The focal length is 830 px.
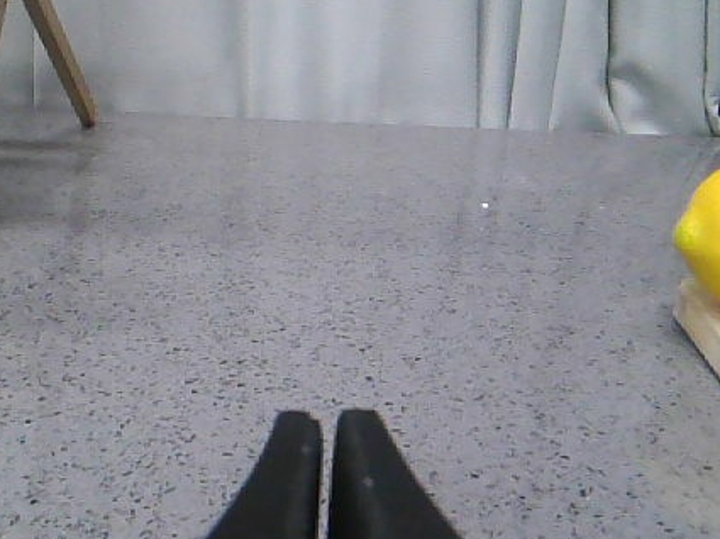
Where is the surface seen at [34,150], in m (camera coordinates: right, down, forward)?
(-0.232, -0.085, 0.587)

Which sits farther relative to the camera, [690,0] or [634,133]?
[634,133]

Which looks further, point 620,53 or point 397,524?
point 620,53

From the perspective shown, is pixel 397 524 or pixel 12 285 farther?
pixel 12 285

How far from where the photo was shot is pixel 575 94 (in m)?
0.686

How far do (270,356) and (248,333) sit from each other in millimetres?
22

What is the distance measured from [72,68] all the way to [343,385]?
0.378 m

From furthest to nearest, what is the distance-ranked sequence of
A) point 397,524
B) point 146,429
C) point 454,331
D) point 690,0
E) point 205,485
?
point 690,0 > point 454,331 > point 146,429 > point 205,485 > point 397,524

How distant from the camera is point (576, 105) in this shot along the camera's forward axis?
69.1 cm

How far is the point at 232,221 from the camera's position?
47.7 cm

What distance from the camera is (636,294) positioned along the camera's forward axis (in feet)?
1.342

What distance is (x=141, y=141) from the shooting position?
0.617 meters

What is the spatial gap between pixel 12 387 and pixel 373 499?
0.260 meters

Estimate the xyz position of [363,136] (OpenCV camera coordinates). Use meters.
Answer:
(0.003, -0.106, 0.661)

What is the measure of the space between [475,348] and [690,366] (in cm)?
8.5

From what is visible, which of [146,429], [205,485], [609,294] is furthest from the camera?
[609,294]

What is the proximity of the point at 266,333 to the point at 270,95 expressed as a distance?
39.2cm

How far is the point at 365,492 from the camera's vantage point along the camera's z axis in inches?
3.54

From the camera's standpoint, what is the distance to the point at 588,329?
371 mm

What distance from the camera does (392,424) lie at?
300 mm

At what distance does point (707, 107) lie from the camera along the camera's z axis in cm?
69.1

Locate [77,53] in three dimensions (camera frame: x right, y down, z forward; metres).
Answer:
(-0.233, -0.178, 0.676)

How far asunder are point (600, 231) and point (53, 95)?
462 mm
